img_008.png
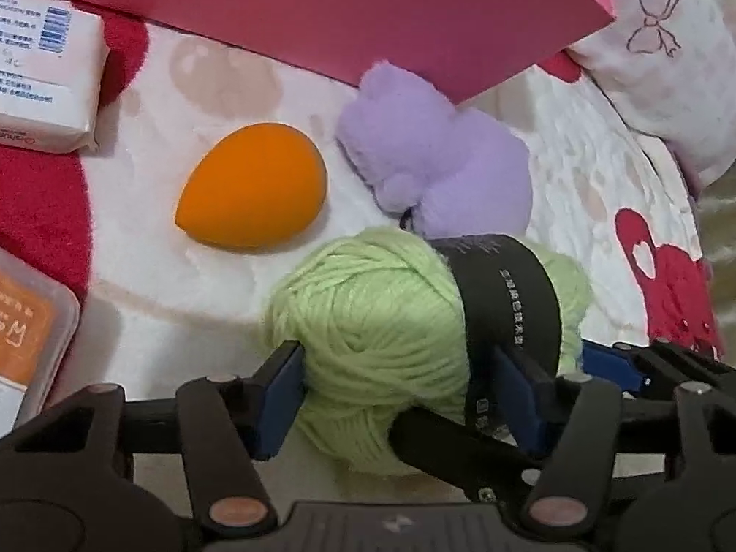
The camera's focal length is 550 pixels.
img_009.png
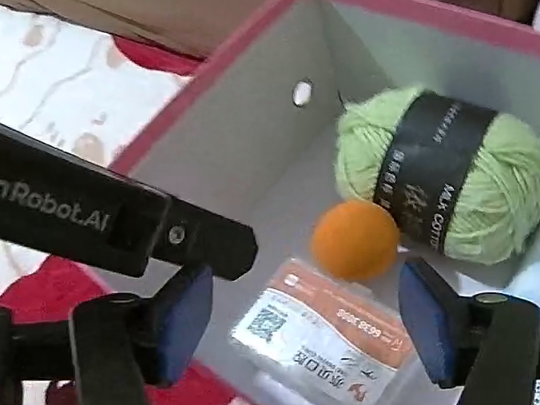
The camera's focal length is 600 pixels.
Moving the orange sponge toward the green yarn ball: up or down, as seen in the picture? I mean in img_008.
Down
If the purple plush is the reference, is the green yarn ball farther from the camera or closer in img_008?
Closer
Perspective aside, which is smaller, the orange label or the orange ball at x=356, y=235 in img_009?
The orange ball
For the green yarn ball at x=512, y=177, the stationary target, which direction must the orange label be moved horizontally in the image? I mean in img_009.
Right
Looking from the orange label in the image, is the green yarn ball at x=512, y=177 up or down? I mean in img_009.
Up
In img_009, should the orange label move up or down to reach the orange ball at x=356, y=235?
Up
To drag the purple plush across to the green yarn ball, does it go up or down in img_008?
Down
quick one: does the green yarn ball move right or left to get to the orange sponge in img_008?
Left
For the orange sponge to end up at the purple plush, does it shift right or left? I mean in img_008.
Right
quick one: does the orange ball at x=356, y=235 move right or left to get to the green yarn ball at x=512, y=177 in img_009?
Right
